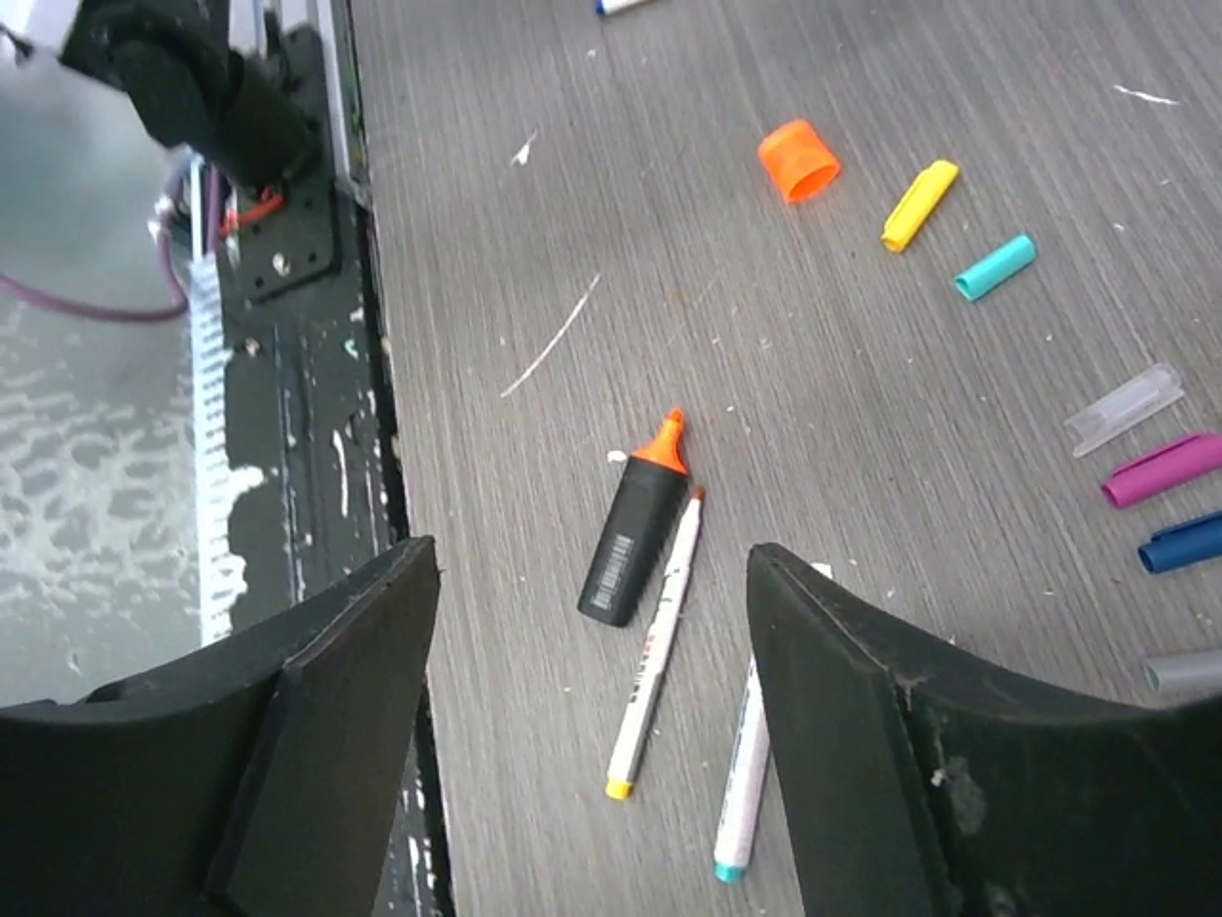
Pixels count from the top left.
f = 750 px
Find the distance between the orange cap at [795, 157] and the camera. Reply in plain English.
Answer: Its depth is about 34.2 cm.
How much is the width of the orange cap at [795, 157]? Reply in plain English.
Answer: I'd put it at 2.6 cm.
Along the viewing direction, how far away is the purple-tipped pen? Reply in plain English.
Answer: Close to 26.5 cm.
